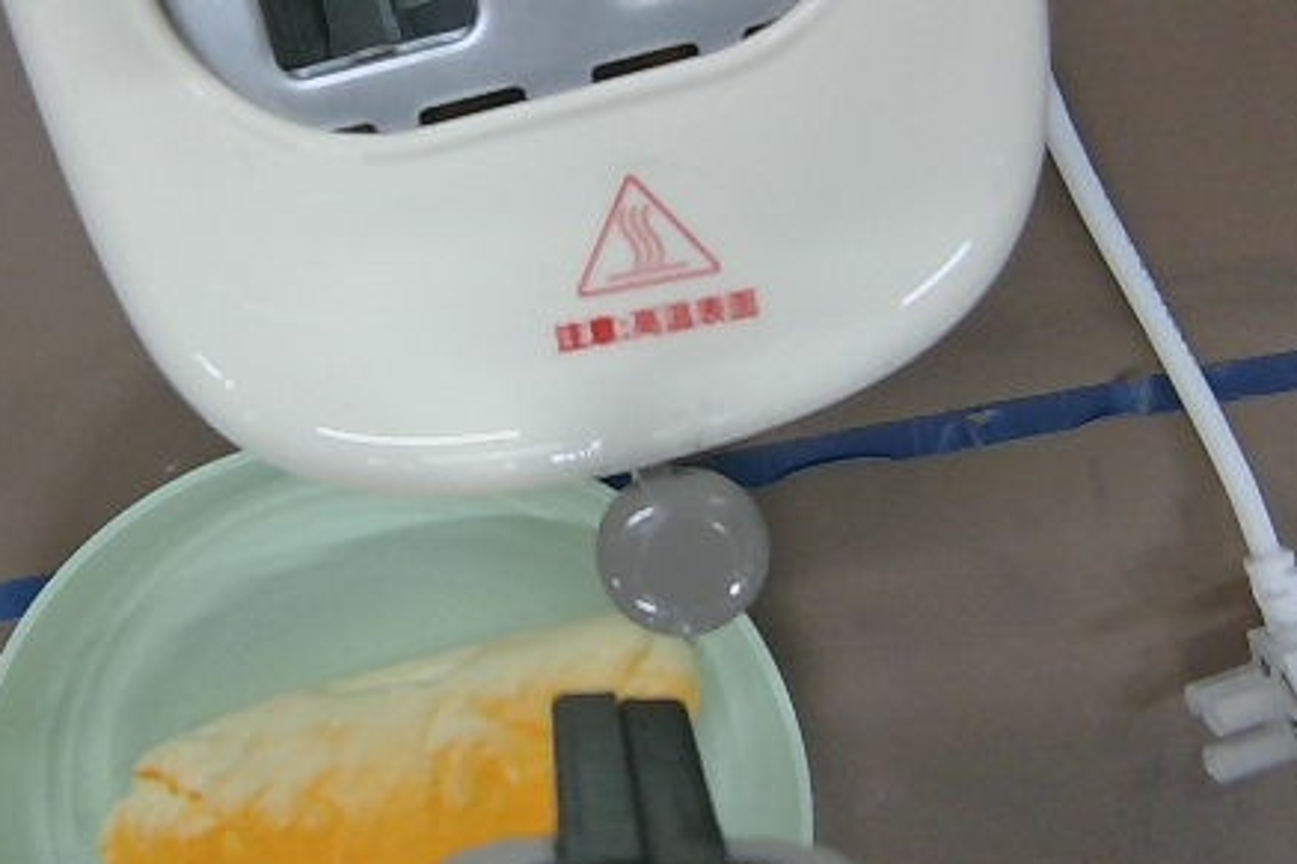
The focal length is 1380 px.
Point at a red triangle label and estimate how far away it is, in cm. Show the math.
Pixel: (645, 247)
Edges: (629, 176), (651, 286)
Size in pixels = √((651 − 629)² + (286 − 176)²) = 112 px
Physical size ≈ 1.4 cm
Depth = focal length × physical size ÷ size in pixels = 1380 × 1.4 ÷ 112 = 17.2 cm
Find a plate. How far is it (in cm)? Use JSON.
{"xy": [244, 583], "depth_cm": 32.8}
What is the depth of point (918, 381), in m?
0.331
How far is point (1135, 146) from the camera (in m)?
0.324
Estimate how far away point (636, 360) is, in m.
0.169
